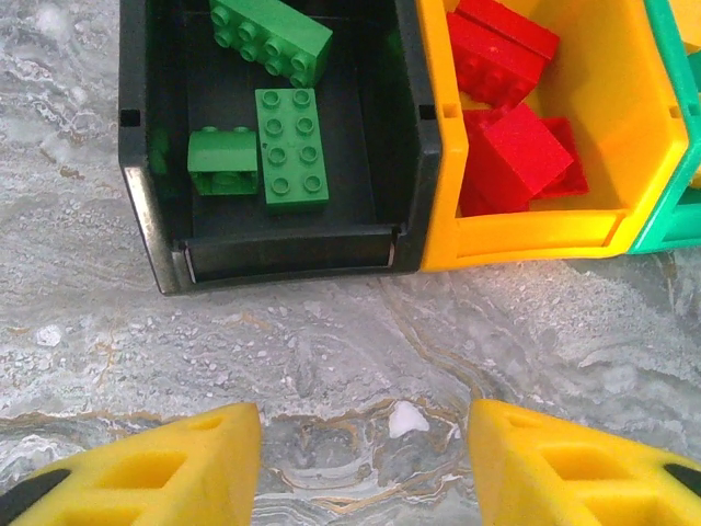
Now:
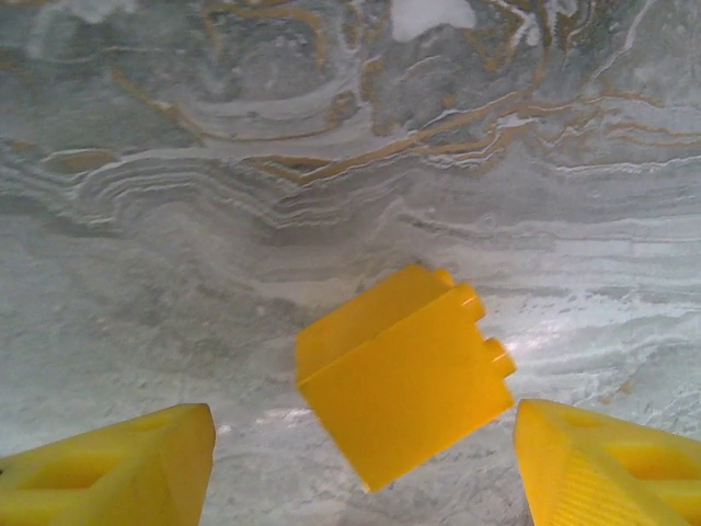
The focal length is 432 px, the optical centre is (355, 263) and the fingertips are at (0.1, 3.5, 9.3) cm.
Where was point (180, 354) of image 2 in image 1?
out of view
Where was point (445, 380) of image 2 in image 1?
out of view
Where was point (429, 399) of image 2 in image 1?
out of view
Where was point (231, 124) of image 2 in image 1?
[307, 480]
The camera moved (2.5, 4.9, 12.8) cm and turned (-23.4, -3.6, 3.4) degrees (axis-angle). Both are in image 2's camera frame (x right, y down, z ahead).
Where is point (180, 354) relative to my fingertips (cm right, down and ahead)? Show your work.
Match in image 1: out of view, so can't triangulate
Depth ≈ 11.5 cm
Right of the camera = (x - centre x) * depth / focal length = (180 - 355) * 11.5 / 432 = -4.7 cm
Down from the camera = (y - centre y) * depth / focal length = (354 - 263) * 11.5 / 432 = 2.4 cm
Offset = (right, down, depth) - fingertips = (-4.7, 2.4, 11.5) - (0.1, 3.5, 9.3) = (-4.8, -1.1, 2.2) cm
Between the fingers? no
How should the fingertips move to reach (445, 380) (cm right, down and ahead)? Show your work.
Match in image 1: out of view, so can't triangulate
Depth ≈ 9.2 cm
Right of the camera = (x - centre x) * depth / focal length = (445 - 355) * 9.2 / 432 = 1.9 cm
Down from the camera = (y - centre y) * depth / focal length = (380 - 263) * 9.2 / 432 = 2.5 cm
Offset = (right, down, depth) - fingertips = (1.9, 2.5, 9.2) - (0.1, 3.5, 9.3) = (1.8, -1.0, -0.1) cm
Between the fingers? yes
